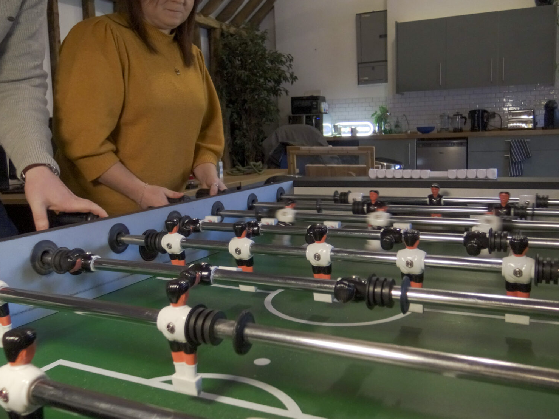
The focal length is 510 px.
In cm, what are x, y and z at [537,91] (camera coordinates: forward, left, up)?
(624, -316, 145)

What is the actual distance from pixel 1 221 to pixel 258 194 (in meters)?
0.75

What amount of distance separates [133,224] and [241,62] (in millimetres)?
5629

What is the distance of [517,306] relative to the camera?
562 millimetres

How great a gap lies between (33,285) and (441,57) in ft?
20.1

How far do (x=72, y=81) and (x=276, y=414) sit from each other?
1.21 m

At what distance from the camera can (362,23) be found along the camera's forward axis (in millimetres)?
6864

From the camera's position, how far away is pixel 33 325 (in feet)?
2.67

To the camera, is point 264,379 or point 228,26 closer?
point 264,379

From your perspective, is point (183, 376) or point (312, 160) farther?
point (312, 160)

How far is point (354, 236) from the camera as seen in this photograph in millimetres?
1032

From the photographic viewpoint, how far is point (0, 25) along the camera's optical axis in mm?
1113

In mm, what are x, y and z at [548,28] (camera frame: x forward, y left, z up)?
(5736, -3028, 2037)

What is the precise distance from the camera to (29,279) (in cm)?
86

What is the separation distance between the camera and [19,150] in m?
1.13

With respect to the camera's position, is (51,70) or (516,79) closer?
(51,70)

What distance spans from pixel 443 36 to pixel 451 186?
16.4 feet

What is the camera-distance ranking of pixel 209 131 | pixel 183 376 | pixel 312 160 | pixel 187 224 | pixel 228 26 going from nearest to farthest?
pixel 183 376 < pixel 187 224 < pixel 209 131 < pixel 312 160 < pixel 228 26

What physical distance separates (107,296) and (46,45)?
14.0 ft

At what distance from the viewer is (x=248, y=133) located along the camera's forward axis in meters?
6.63

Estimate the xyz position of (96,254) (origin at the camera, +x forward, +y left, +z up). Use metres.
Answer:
(1.00, 0.36, -0.09)

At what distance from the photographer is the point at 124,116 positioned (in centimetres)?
154

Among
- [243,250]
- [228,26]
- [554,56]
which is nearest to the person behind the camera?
[243,250]
